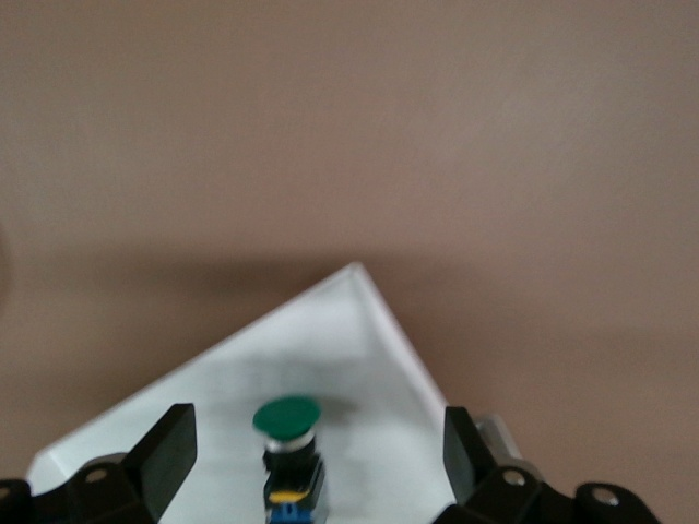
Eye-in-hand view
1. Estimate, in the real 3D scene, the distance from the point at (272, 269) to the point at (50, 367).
22.7 cm.
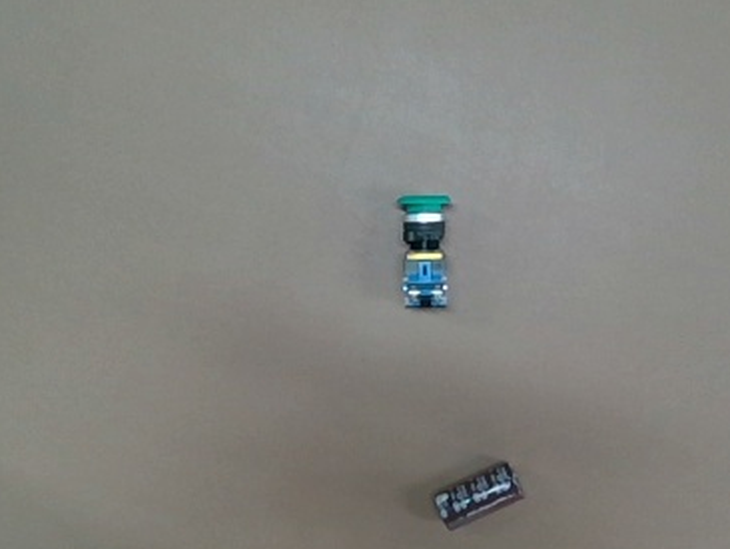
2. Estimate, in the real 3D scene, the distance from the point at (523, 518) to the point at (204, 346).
27.7 cm.
